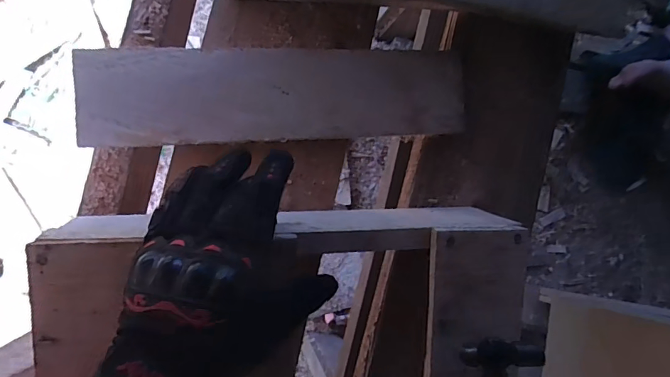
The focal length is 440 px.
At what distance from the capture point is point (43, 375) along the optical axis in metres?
0.325

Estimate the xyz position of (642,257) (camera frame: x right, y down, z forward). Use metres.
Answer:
(0.915, 0.204, 1.289)

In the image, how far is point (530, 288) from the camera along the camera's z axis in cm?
114.6

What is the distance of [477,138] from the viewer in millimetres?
497

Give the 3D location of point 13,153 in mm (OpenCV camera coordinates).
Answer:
(-1100, -122, 1526)

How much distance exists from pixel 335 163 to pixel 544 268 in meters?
0.995

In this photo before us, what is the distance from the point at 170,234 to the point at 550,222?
1200mm

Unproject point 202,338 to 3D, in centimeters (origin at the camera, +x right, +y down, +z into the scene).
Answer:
(-8.0, 9.1, 26.7)

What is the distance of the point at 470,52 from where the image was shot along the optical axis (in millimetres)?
480

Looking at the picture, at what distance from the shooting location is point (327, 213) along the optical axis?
0.443 metres

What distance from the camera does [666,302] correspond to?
1300 millimetres

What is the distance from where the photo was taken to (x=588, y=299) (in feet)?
3.471

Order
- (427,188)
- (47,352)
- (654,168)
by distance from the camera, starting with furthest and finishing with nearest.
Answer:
(654,168) → (427,188) → (47,352)

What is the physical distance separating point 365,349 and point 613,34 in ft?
1.444

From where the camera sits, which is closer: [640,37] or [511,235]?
[511,235]

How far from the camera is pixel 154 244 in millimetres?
304

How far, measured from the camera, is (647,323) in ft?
2.524

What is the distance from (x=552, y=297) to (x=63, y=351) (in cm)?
109.6

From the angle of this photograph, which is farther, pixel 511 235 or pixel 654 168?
pixel 654 168

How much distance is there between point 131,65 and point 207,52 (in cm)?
7.1

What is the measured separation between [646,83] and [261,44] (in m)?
1.081

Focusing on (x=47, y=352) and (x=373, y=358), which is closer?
(x=47, y=352)

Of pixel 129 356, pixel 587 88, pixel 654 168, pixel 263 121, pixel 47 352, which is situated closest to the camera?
pixel 129 356
